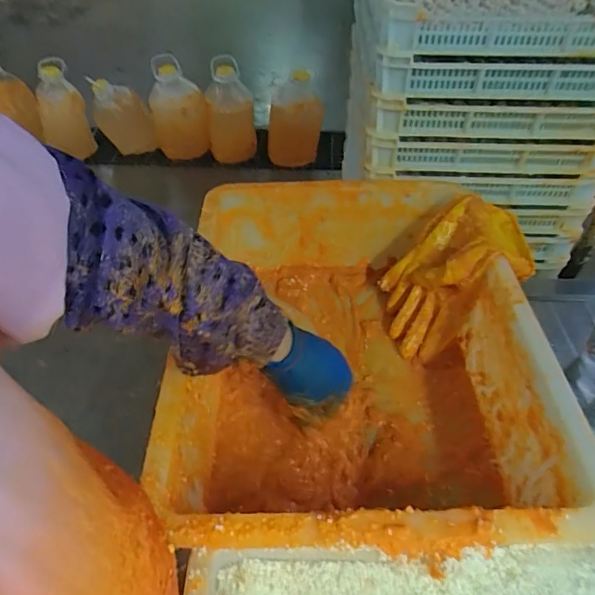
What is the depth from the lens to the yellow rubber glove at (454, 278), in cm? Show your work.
Edge pixels: (387, 330), (516, 221)
Actual size parallel to the image plane: about 25.2 cm
Apparent size = sqrt((516 - 387)^2 + (330 - 221)^2) = 169 px
Focal length: about 490 px
Distance from the camera = focal length * actual size / apparent size = 490 * 25.2 / 169 = 73.1 cm
